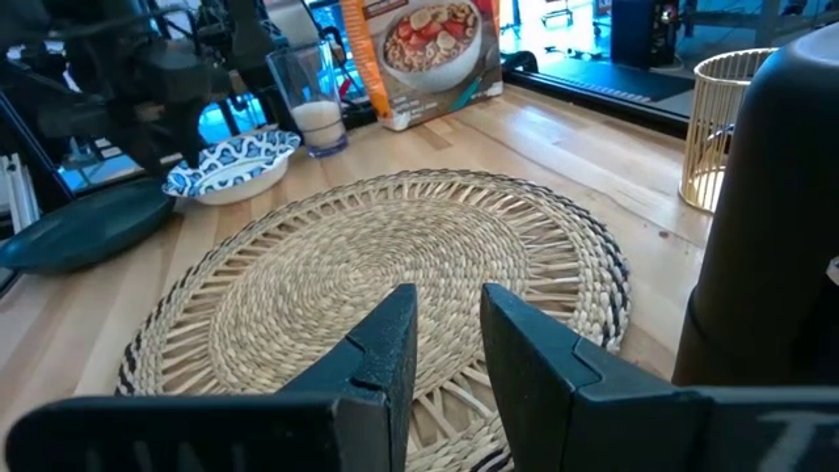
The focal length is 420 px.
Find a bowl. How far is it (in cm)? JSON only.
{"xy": [245, 181], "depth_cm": 52.6}
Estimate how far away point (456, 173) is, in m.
0.466
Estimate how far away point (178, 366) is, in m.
0.301
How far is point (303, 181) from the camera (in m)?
0.554
